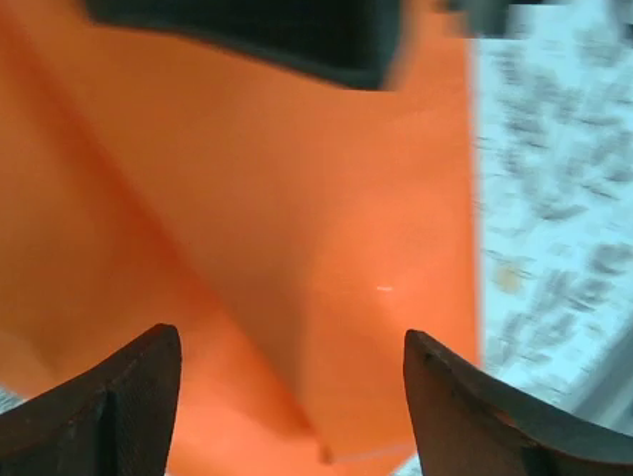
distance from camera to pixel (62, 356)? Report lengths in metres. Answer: About 0.181m.
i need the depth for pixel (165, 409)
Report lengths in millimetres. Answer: Close to 128mm.
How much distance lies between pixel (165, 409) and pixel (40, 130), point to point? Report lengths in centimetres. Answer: 9.8cm
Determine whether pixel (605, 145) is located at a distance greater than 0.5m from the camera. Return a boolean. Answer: False
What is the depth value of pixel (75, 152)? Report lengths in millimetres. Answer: About 174mm.
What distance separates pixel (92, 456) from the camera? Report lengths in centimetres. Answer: Depth: 8.2cm.
